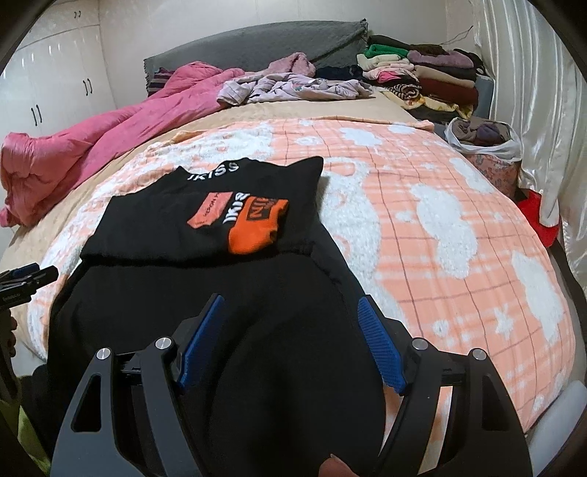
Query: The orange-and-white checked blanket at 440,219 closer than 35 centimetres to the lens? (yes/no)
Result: yes
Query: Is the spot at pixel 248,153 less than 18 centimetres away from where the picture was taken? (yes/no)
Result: no
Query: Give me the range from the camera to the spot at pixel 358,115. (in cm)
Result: 62.5 centimetres
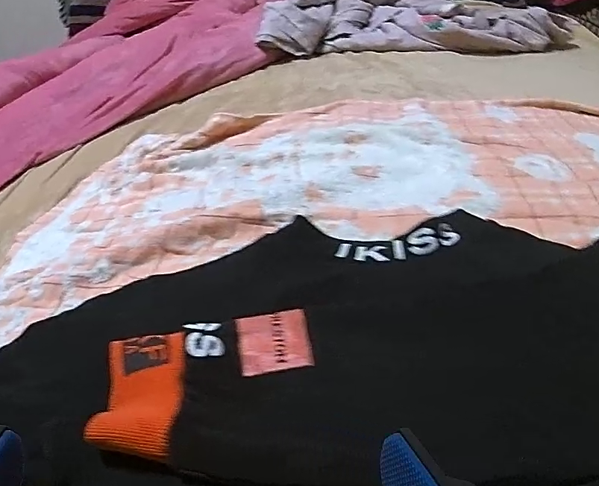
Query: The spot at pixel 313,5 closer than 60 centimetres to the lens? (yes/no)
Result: no
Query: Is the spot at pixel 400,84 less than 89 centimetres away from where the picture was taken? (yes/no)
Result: yes
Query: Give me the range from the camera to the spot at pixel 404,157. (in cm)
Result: 46.8 centimetres
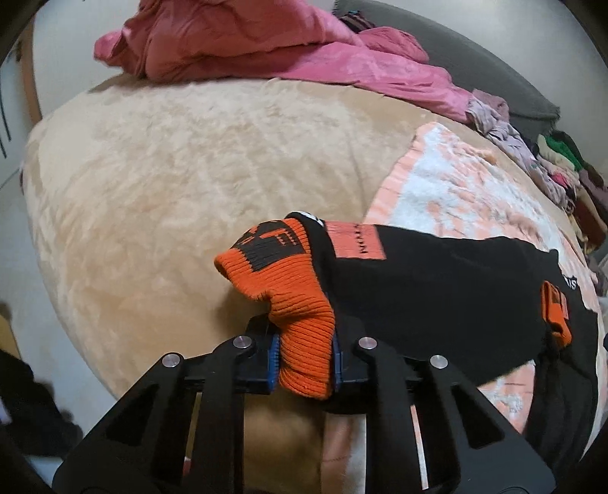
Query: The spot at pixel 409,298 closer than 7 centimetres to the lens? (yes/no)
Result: no
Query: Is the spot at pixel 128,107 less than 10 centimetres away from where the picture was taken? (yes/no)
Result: no
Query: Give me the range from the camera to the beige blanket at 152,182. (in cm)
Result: 17.3 centimetres
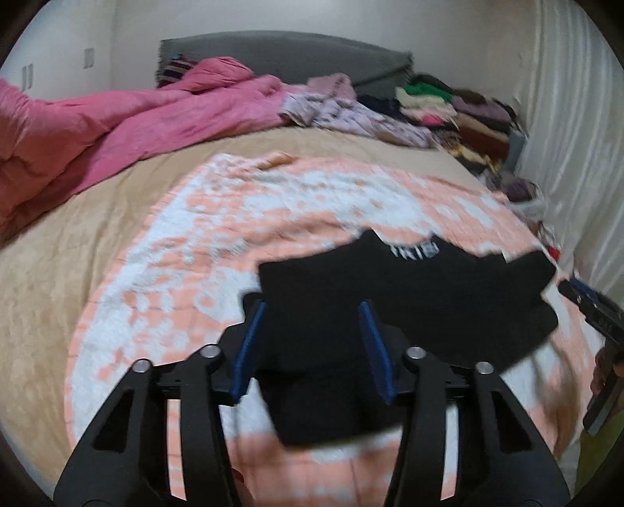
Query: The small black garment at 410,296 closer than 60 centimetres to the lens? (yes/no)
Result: yes
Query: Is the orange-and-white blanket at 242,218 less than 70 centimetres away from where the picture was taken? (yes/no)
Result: yes
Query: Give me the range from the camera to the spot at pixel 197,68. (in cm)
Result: 118.0 centimetres
